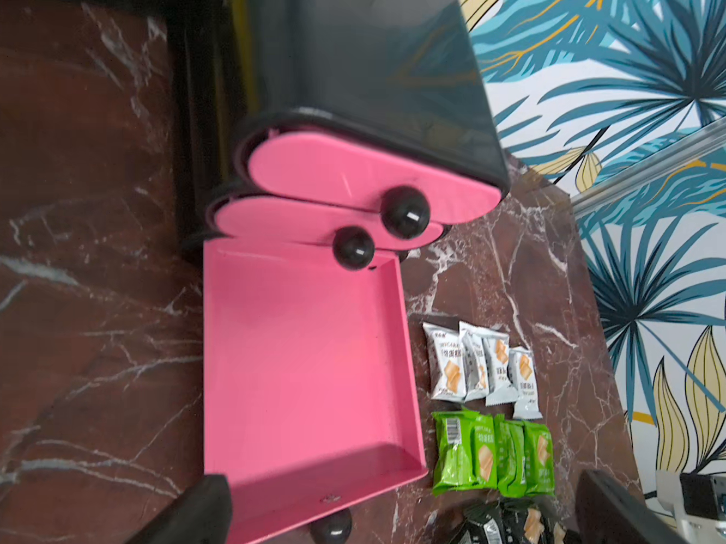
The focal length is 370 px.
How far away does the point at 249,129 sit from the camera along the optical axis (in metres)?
0.168

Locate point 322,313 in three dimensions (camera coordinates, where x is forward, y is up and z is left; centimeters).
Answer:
(33.1, -3.5, 3.3)

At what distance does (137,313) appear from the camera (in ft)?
0.875

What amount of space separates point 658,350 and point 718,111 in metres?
0.424

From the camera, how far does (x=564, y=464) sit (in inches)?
18.86

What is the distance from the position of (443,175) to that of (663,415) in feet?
2.342

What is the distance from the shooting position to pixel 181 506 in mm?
82

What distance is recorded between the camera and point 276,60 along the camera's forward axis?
0.171 m

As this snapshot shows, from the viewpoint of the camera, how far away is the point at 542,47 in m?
0.510

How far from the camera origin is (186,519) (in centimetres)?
8.1

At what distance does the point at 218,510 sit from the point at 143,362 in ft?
0.655

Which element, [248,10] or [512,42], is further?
[512,42]

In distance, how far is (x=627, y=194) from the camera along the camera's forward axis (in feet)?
2.445

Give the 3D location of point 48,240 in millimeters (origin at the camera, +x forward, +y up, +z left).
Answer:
(254, 18, 196)

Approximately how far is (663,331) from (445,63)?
69.7 cm

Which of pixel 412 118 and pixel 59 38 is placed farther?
pixel 59 38

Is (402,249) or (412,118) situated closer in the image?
(412,118)

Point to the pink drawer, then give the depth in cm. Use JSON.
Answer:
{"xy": [298, 373], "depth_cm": 30.4}
